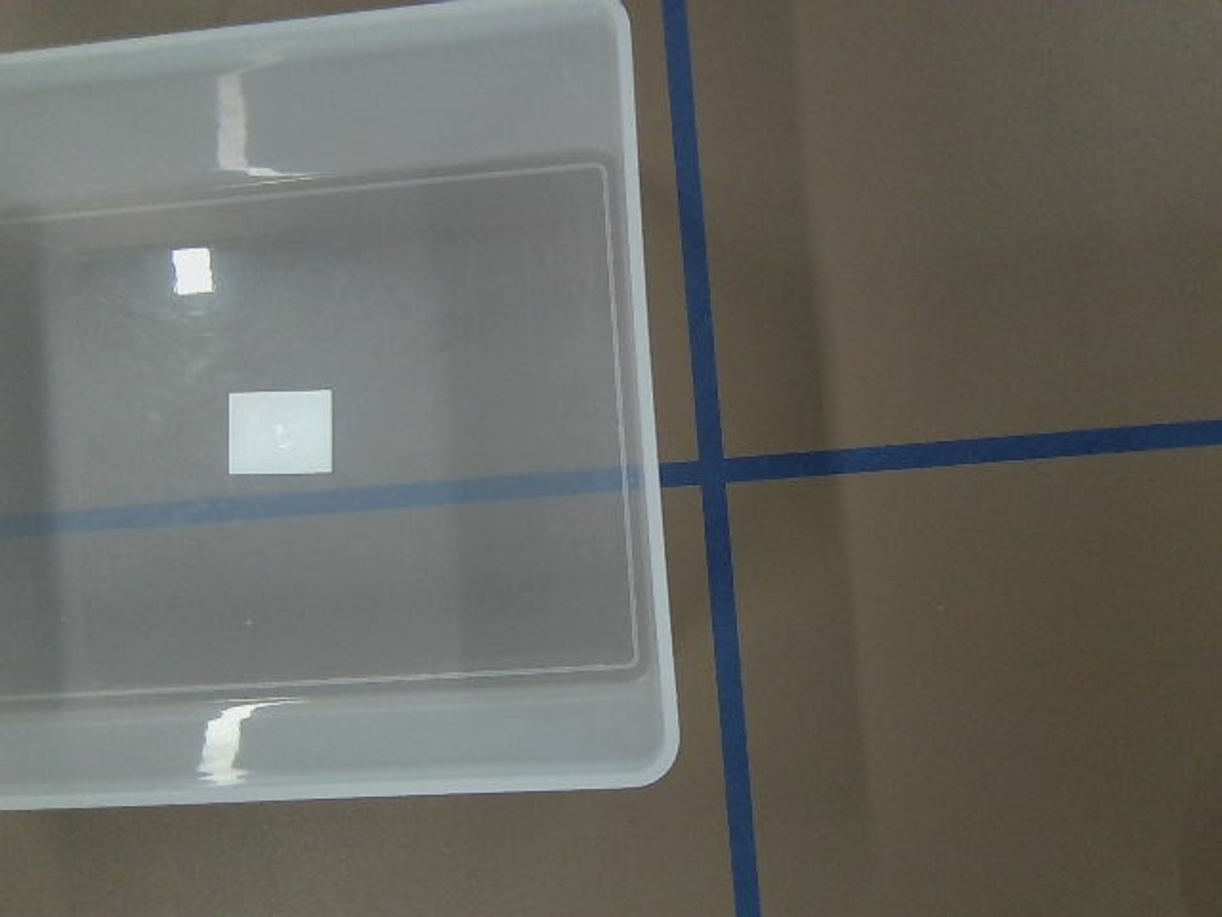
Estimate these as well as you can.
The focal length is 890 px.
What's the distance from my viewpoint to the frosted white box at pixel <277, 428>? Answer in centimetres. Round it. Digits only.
38
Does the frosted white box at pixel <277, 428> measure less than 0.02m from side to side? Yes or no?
No.
